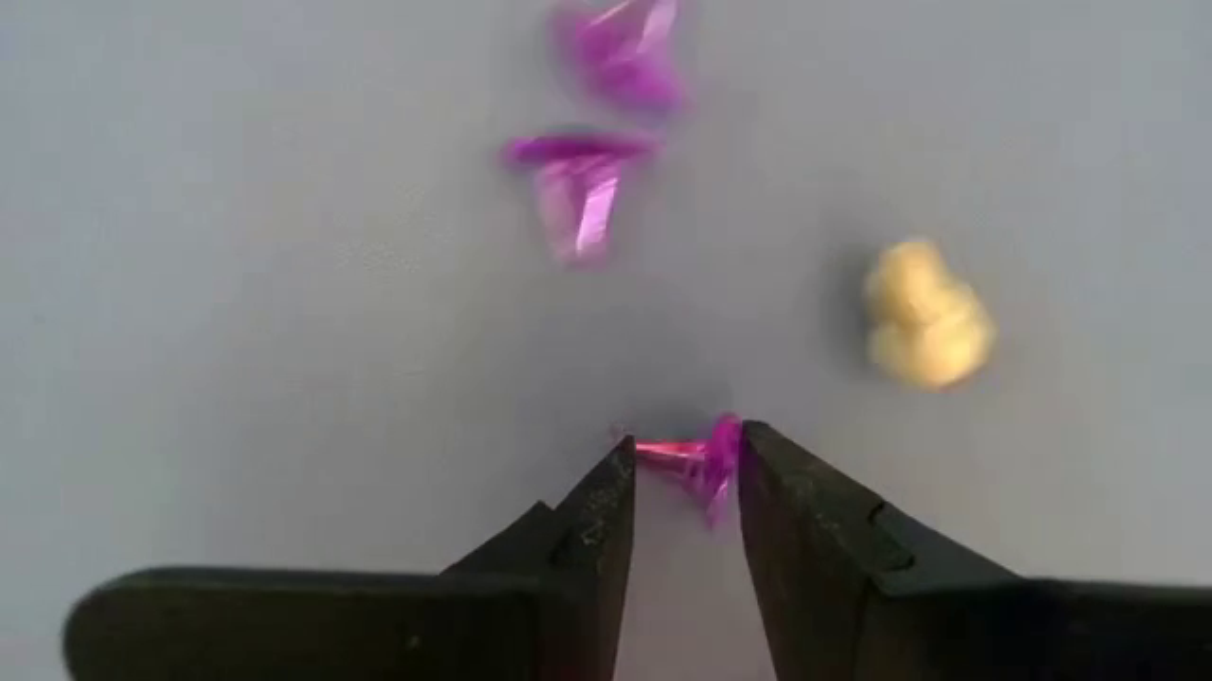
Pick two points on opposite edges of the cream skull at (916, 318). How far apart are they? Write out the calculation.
Actual span ≈ 2.5 cm
Edges: (871, 266), (968, 378)
Apparent span = √((968 − 871)² + (378 − 266)²) = 148 px
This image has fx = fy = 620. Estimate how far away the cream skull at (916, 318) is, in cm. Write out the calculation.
Depth = focal length × actual span ÷ apparent span = 620 × 2.5 ÷ 148 = 10.5 cm
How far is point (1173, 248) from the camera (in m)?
0.115
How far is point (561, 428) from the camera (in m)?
0.108
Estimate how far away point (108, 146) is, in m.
0.095
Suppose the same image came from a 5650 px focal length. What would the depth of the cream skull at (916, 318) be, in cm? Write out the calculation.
Depth = focal length × actual span ÷ apparent span = 5650 × 2.5 ÷ 148 = 95.4 cm
